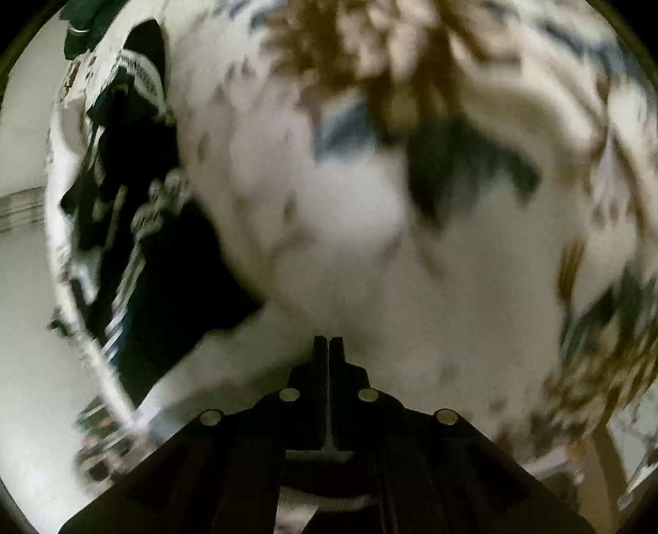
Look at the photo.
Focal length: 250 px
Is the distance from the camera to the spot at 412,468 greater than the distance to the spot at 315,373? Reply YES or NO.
NO

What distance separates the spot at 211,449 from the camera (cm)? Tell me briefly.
Estimated at 5.0 cm.

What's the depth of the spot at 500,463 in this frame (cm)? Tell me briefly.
About 4.2 cm.

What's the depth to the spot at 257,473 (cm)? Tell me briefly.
That's 4.6 cm.

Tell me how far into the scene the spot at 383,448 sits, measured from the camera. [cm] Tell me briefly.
About 5.6 cm.

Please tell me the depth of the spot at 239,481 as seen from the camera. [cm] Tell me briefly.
Approximately 4.2 cm.

